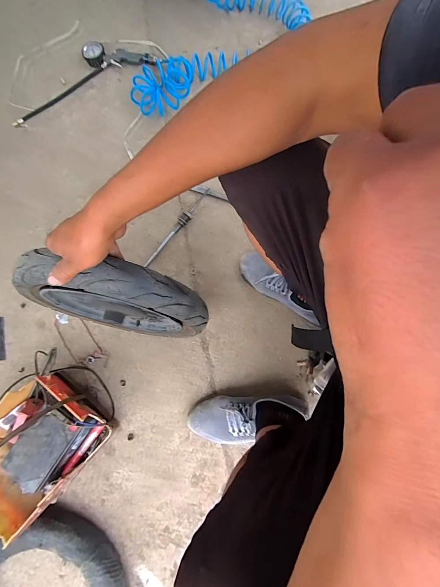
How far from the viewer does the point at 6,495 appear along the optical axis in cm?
58.3

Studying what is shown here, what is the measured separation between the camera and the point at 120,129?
0.82 meters

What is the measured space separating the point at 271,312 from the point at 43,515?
67.4 cm

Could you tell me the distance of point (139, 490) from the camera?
0.64 metres

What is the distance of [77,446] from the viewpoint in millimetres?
604

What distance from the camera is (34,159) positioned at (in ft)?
2.59

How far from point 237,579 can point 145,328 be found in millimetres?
491

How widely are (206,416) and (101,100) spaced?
96.3cm

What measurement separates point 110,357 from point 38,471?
25.6 centimetres

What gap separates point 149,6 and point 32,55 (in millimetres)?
398

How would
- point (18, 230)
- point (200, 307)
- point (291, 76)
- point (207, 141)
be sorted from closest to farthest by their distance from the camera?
1. point (291, 76)
2. point (207, 141)
3. point (200, 307)
4. point (18, 230)

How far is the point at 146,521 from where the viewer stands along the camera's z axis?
626 mm

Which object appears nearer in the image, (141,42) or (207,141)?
(207,141)

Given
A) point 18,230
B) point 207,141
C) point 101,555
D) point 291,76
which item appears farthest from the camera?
point 18,230

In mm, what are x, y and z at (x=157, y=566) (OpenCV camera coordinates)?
(-137, 596, 613)

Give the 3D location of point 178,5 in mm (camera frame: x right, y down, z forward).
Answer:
(-134, -922, 841)

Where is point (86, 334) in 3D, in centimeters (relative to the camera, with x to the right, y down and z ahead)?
(-34.6, 10.7, 70.4)

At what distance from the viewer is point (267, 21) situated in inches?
32.57

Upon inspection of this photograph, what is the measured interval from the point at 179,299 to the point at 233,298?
0.30 meters

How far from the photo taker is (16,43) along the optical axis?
32.44 inches

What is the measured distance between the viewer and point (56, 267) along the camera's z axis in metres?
0.35

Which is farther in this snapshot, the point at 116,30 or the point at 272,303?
the point at 116,30
